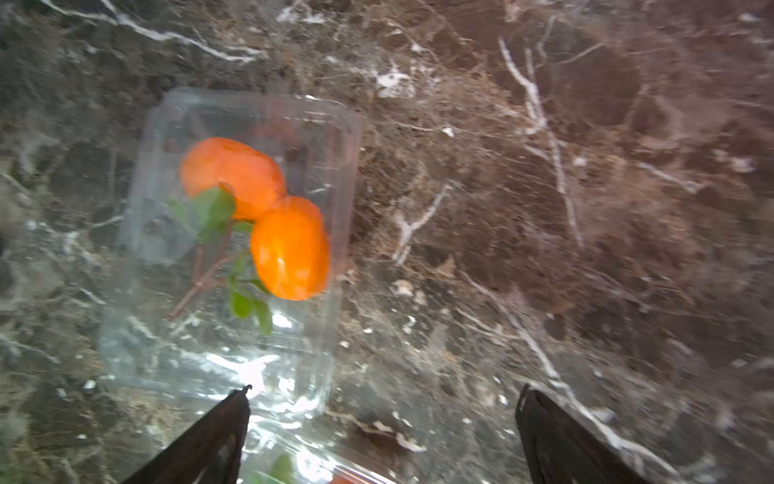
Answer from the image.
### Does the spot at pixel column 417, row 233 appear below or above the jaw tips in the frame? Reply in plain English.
The spot at pixel column 417, row 233 appears above the jaw tips in the frame.

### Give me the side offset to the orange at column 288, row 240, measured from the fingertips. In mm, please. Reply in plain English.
The left/right gap between the gripper fingers and the orange at column 288, row 240 measures 56 mm to the left.

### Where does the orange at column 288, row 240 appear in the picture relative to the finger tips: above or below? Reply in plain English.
The orange at column 288, row 240 appears above the finger tips in the picture.

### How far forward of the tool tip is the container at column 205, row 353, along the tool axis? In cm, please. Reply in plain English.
The approach-axis offset between the TCP and the container at column 205, row 353 is 9.3 cm.

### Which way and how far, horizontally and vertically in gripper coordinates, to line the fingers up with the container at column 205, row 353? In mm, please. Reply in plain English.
In the end effector's frame, pointing the fingers straight at the container at column 205, row 353 calls for a shift of 142 mm to the left and 77 mm down.

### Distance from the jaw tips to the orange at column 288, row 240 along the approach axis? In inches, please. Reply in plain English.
Counting only the direction the gripper points, the orange at column 288, row 240 is ahead of the jaw tips by 3.2 in.

